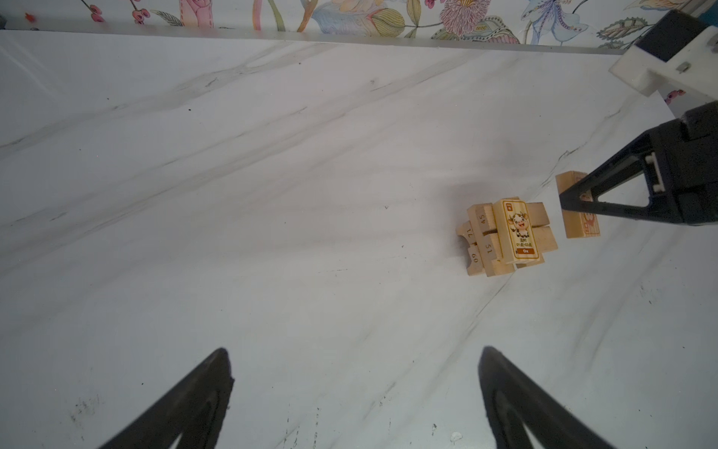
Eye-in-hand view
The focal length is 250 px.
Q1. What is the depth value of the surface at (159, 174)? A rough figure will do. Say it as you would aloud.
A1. Thirty centimetres.

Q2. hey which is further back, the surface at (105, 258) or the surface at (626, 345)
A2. The surface at (626, 345).

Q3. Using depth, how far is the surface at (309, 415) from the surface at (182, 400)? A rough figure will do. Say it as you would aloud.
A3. Twenty-two centimetres.

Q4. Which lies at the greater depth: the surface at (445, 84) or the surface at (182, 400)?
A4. The surface at (445, 84).

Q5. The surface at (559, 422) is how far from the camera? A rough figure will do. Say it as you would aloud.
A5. Six centimetres.

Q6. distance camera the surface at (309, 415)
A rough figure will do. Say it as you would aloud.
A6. Twenty-five centimetres.

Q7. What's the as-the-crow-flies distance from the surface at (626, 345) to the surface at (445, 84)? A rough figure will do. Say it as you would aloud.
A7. Forty-three centimetres.

